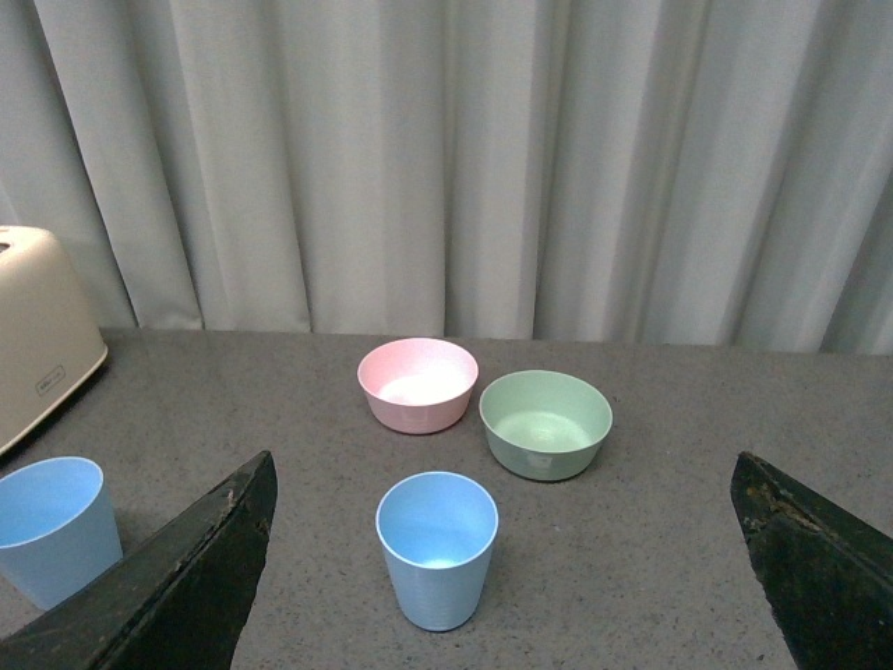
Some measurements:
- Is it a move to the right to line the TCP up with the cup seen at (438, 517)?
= no
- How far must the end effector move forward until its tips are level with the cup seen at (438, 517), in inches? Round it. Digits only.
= 8
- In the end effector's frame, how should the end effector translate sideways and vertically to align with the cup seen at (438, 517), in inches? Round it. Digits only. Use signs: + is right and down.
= -1, 9
